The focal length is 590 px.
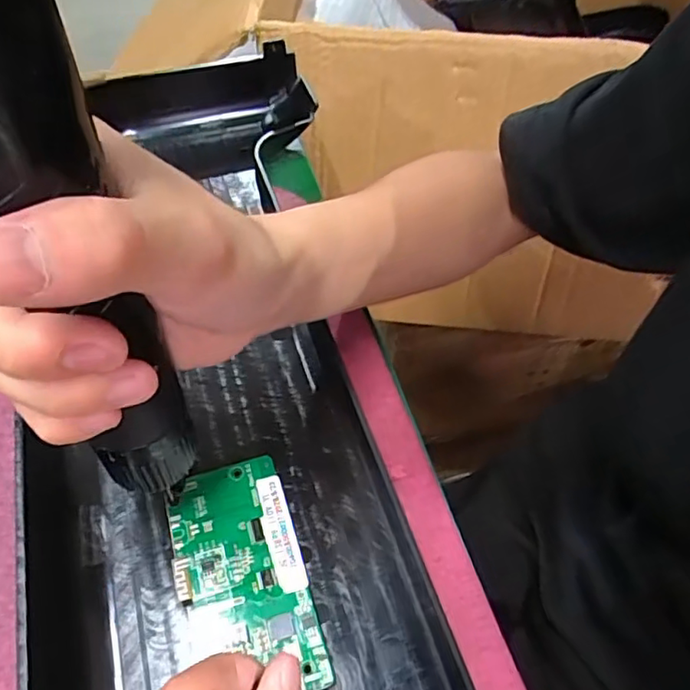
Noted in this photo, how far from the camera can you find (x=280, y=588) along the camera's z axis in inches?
9.11

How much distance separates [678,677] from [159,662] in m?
0.323

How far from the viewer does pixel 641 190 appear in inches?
11.50

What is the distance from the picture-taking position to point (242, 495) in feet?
0.835

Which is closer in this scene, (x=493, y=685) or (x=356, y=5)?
(x=493, y=685)

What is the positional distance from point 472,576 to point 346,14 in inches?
25.05

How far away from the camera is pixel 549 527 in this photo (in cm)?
42.4

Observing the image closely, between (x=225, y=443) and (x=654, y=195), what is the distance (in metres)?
0.238

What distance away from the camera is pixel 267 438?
0.911ft

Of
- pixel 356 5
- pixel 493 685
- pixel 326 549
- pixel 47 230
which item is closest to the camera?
pixel 47 230

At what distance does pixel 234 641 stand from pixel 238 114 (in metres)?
0.339

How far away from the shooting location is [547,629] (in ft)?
1.317

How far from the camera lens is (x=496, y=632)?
23.1 cm

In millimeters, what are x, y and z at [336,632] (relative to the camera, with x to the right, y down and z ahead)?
(-3, 111, 227)

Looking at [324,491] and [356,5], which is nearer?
[324,491]

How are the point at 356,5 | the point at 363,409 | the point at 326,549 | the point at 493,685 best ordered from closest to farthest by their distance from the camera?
1. the point at 493,685
2. the point at 326,549
3. the point at 363,409
4. the point at 356,5

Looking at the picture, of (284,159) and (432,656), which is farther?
(284,159)

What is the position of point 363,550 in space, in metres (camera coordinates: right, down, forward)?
(0.008, 0.086, 0.247)

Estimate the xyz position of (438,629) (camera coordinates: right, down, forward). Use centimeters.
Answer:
(3.6, 11.0, 22.9)

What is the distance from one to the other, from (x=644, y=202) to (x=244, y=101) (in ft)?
0.890

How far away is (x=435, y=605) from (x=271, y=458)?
9.3 centimetres

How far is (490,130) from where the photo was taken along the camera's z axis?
49.4 centimetres

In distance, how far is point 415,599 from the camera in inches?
9.27
